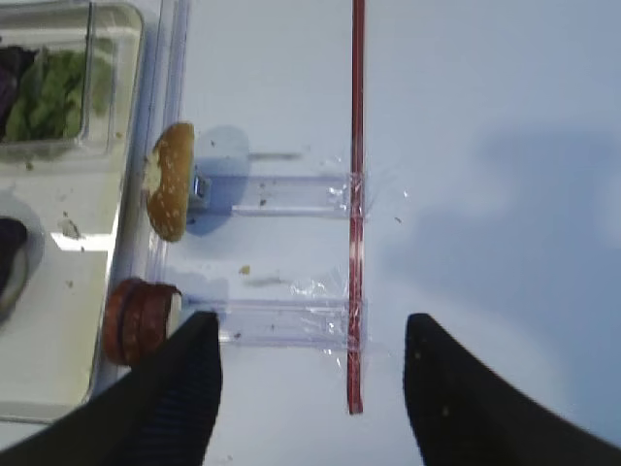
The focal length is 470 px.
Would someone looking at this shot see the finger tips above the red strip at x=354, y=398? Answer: Yes.
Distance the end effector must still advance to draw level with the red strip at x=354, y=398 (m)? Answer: About 0.186m.
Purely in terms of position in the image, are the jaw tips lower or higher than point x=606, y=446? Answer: Higher.
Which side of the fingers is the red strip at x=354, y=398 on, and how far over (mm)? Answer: 33mm right.
